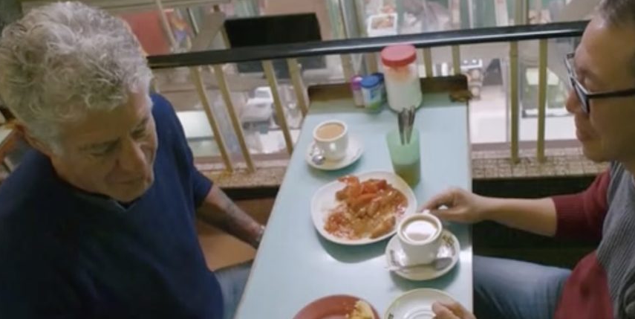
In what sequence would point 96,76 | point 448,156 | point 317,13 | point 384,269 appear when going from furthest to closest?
point 317,13 → point 448,156 → point 384,269 → point 96,76

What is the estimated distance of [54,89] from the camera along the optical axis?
105cm

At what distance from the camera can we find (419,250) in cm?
127

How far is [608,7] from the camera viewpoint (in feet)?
3.22

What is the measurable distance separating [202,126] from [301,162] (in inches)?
41.5

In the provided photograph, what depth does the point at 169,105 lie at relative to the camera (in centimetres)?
154

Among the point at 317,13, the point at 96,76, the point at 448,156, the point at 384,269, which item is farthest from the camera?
the point at 317,13

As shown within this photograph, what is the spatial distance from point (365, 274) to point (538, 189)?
37.7 inches

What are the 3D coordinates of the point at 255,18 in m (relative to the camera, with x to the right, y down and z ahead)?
(-0.27, -0.62, 2.69)

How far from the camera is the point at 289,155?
228 centimetres

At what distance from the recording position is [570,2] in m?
2.39

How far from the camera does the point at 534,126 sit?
229 centimetres

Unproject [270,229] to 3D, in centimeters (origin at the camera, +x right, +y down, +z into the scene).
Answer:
(-11, 17, 148)

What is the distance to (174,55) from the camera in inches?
75.6

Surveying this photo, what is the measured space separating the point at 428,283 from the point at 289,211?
411 millimetres

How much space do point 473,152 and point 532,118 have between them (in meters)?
0.42

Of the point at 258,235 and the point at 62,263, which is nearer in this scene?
the point at 62,263

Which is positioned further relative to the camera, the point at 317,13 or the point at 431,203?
the point at 317,13

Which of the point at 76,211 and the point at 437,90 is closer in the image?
the point at 76,211

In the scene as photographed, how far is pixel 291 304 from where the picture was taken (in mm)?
1301

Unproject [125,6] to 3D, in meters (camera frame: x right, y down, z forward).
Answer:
(-0.83, -0.66, 2.67)

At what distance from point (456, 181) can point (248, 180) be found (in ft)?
3.12

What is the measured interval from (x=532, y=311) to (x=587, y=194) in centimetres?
33
